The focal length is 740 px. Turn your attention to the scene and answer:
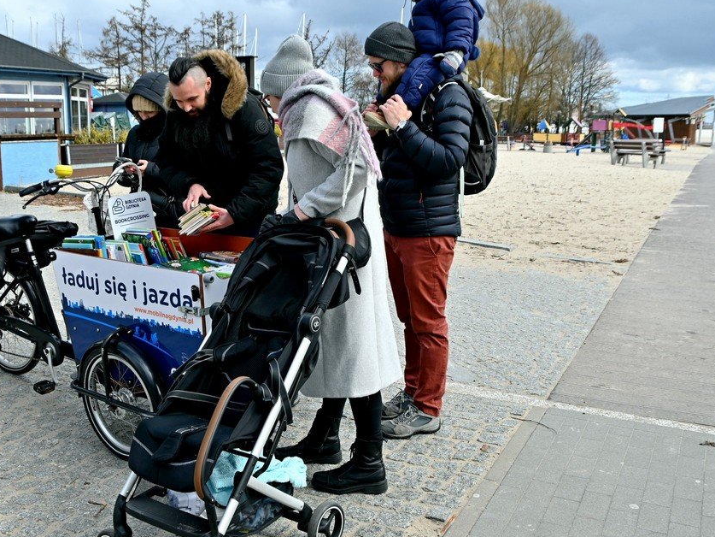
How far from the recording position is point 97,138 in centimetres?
2097

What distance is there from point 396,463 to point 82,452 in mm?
1659

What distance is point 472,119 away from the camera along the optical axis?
3977 millimetres

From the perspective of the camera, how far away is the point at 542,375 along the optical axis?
5.18 meters

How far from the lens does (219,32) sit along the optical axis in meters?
38.6

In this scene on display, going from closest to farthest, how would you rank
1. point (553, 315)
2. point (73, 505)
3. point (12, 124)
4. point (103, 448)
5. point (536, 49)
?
point (73, 505)
point (103, 448)
point (553, 315)
point (12, 124)
point (536, 49)

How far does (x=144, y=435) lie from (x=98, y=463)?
130cm

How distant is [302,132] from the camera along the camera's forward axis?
314cm

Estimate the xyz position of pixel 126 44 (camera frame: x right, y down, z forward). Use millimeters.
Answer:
(-12279, -11855, 39232)

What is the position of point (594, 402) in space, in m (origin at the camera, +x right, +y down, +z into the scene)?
(1.49, 0.84, 4.67)

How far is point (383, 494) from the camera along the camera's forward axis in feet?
11.5

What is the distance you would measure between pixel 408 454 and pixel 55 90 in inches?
983

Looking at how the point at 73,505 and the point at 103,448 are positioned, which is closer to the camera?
the point at 73,505

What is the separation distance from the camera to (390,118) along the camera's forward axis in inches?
141

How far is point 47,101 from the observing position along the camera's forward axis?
25.0m

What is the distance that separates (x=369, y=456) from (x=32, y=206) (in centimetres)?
1199

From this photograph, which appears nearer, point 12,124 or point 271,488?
point 271,488

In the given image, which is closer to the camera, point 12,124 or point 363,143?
point 363,143

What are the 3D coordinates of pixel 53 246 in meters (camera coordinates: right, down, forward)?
(-1.81, -0.13, 4.41)

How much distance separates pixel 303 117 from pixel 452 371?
2.66 meters

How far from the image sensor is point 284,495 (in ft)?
9.38

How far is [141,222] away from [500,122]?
2411 inches

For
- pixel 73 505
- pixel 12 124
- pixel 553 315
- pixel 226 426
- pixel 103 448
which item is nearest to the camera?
pixel 226 426
